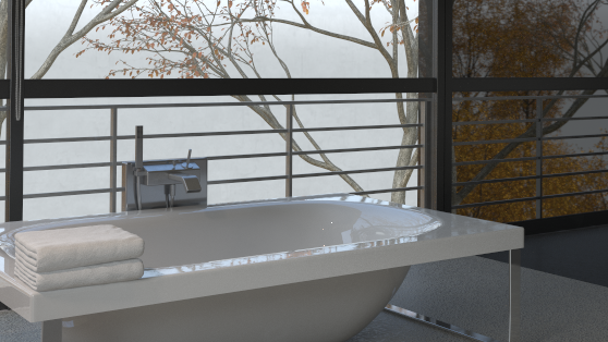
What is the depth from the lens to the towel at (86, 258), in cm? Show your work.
Edges: (14, 260), (143, 249)
Actual span across the view ≈ 39.6 cm
Span in the image = √((143 − 14)² + (260 − 249)²) = 129 px
Focal length ≈ 970 px
Distance = focal length × actual span ÷ span in the image = 970 × 39.6 ÷ 129 = 297.8 cm
